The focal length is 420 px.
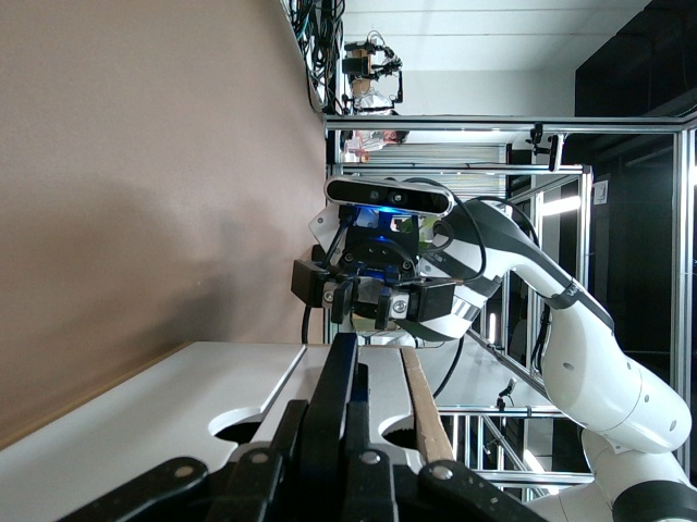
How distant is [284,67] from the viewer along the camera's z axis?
78.4 cm

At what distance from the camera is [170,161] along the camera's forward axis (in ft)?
1.152

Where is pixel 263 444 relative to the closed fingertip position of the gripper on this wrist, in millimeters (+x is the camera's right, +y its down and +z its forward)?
(-27, 13, 14)

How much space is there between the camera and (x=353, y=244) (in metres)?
0.368

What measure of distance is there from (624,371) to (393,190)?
40.4cm

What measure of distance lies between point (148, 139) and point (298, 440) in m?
0.274

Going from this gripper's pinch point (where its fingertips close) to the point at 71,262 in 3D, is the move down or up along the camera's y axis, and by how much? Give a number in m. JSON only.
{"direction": "up", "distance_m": 0.064}

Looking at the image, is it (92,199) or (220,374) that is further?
(220,374)

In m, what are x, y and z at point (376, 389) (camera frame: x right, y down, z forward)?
(0.014, 0.074, 0.251)

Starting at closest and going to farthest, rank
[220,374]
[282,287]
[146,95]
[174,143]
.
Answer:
[220,374], [146,95], [174,143], [282,287]

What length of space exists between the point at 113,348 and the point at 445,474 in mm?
249

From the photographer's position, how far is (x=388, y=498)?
9.3 cm

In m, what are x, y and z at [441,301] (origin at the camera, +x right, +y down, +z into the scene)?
(0.081, 0.032, 0.381)

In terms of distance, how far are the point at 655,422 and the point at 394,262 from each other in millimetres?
442

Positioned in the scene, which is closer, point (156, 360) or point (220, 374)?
point (220, 374)

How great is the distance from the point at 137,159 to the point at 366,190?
0.178m

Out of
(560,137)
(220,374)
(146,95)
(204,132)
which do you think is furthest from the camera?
(560,137)

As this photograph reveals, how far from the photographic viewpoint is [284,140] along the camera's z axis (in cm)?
79.2

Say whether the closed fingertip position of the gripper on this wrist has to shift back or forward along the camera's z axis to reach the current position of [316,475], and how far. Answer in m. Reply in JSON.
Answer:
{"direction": "back", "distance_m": 0.043}

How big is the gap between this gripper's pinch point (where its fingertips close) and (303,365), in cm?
15.3

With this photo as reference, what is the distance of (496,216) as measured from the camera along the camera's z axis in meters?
0.503

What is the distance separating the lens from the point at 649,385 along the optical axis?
21.30 inches

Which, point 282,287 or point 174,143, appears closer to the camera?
point 174,143

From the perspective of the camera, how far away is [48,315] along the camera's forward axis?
0.220m

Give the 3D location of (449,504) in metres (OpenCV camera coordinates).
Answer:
(0.023, 0.057, 0.099)

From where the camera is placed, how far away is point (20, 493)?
0.154 metres

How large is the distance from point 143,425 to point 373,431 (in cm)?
11.4
